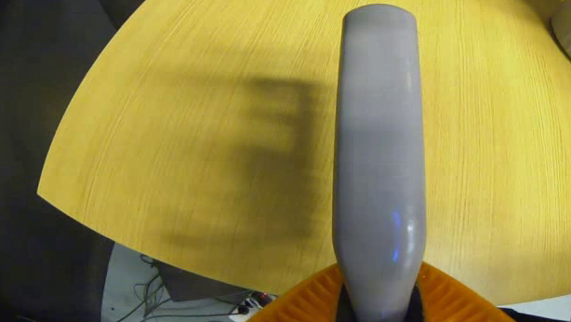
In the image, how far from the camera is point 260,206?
25.5 centimetres

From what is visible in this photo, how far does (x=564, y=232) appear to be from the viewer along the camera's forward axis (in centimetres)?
21.2

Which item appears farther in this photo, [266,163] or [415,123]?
[266,163]

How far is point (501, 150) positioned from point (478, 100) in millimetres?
70

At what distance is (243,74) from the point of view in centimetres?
29.6

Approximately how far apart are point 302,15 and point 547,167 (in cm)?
35.7

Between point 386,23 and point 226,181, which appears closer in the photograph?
point 386,23

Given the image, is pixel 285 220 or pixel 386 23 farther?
pixel 285 220

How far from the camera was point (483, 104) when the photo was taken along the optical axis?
266mm

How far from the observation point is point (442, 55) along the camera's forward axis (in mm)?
288

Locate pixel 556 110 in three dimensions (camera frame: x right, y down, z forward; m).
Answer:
(0.337, -0.067, 0.254)

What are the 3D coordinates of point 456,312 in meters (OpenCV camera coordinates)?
(0.056, 0.066, 0.083)

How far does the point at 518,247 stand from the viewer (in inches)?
8.56

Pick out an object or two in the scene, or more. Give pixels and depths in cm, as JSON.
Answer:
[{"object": "yellow wooden table", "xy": [532, 180], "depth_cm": 23.5}, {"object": "grey broom", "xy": [379, 142], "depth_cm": 10.2}]

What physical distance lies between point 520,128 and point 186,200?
358mm

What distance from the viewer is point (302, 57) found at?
0.299 metres

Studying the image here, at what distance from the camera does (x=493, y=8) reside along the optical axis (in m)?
0.311

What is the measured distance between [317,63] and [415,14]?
0.526ft
